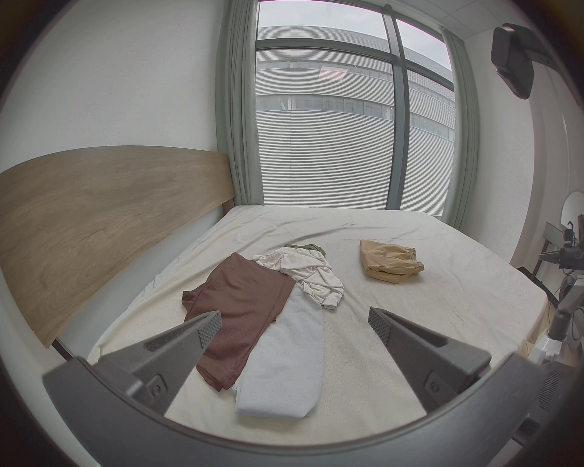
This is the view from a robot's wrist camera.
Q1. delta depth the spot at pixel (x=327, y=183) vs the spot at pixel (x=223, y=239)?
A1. By about 0.688 meters.

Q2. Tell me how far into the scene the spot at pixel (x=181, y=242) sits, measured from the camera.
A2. About 0.697 meters.

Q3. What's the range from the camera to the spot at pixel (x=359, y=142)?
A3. Approximately 1.302 meters.

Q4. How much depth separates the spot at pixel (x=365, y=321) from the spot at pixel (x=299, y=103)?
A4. That's about 0.816 meters.

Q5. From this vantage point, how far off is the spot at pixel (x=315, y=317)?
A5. I'd say 0.371 meters.

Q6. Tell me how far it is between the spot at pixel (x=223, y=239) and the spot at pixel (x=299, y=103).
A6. Just about 1.340 meters.

